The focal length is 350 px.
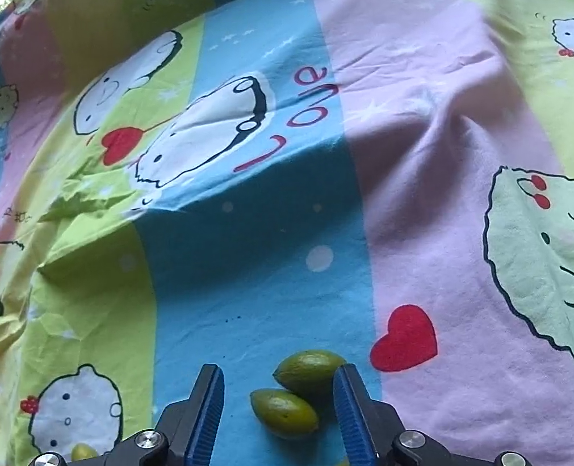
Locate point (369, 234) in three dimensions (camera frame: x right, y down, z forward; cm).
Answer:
(3.5, 0.0, 14.8)

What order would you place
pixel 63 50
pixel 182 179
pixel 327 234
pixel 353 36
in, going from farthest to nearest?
pixel 63 50, pixel 353 36, pixel 182 179, pixel 327 234

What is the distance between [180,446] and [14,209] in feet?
1.23

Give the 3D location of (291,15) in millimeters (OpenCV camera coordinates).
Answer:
(5, -196, 270)

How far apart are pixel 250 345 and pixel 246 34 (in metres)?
0.28

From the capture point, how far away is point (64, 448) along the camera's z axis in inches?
6.01

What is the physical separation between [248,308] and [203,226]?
0.05 m

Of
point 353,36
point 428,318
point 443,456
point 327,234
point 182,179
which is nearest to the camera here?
point 443,456

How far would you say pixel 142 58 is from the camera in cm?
34.8

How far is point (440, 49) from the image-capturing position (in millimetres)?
183

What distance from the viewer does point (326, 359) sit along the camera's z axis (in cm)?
12.5

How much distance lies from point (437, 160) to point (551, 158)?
0.07 metres

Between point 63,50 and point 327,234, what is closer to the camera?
point 327,234

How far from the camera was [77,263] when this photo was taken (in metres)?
0.19

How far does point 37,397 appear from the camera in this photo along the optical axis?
0.527 ft

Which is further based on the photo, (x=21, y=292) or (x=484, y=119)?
(x=21, y=292)

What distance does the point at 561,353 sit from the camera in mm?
78

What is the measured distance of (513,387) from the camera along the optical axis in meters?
0.09

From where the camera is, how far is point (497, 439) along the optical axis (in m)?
0.08

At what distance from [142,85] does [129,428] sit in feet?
0.96

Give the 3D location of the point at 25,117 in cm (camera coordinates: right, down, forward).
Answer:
(-39.8, -19.7, 41.2)

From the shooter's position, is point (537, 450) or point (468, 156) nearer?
point (537, 450)

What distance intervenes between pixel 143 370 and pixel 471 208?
17.7 centimetres
